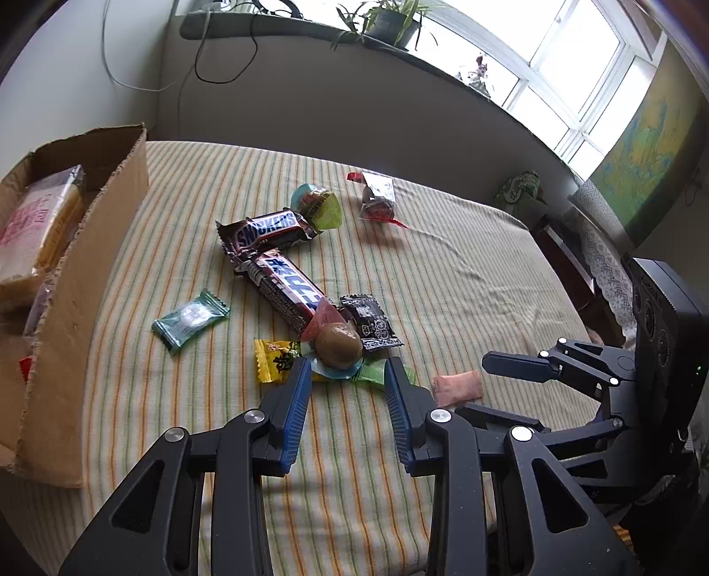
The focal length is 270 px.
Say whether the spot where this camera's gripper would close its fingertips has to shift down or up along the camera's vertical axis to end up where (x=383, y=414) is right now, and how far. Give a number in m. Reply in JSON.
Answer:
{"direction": "down", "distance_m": 0.039}

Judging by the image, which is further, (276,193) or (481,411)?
(276,193)

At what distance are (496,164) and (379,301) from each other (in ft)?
2.786

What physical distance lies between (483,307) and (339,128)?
0.595m

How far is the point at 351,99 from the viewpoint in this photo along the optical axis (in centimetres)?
55.3

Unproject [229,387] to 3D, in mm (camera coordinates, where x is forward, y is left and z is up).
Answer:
(132, 65, -51)

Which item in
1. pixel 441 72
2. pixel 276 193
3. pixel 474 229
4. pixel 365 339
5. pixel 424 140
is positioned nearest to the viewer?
pixel 365 339

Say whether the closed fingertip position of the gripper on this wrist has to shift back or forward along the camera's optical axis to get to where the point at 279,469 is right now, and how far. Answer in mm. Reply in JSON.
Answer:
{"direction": "back", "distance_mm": 66}

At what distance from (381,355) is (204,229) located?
165 mm

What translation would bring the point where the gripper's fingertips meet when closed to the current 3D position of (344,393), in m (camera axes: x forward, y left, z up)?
(0.025, 0.002, -0.025)

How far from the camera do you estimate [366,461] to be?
0.133m

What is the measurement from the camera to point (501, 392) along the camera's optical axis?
19.6cm

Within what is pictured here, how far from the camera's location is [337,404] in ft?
0.491

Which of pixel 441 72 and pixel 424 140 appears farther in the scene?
pixel 424 140

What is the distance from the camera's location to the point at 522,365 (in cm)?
16.3

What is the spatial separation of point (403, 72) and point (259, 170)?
54.0cm

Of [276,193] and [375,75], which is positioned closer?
[276,193]

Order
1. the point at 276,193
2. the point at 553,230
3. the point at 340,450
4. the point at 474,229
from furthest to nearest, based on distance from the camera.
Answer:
1. the point at 553,230
2. the point at 474,229
3. the point at 276,193
4. the point at 340,450

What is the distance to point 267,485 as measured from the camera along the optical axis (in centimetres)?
10.7

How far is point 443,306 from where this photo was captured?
23.4cm

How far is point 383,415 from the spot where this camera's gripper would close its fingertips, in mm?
50

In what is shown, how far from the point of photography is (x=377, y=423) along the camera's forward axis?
14.9cm

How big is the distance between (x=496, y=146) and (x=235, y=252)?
0.887 metres

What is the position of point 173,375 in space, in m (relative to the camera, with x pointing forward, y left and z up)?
(0.123, 0.097, -0.045)

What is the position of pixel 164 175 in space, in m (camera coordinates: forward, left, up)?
(0.210, 0.188, 0.120)

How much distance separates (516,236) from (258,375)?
1.472ft

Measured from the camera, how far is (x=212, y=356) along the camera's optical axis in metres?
0.138
